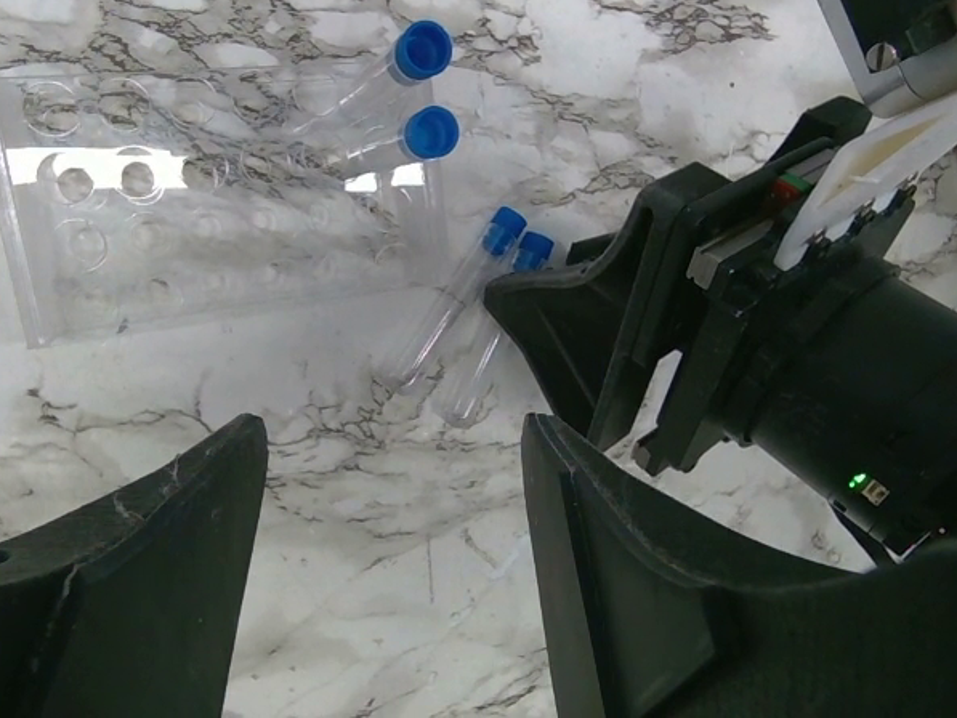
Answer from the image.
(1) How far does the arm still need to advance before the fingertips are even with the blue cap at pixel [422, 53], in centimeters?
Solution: 8.5cm in the pointing direction.
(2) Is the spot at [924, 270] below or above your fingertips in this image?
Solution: In the image, the spot at [924, 270] is above the fingertips.
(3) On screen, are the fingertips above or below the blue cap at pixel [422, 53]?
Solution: The fingertips appear below the blue cap at pixel [422, 53] in the image.
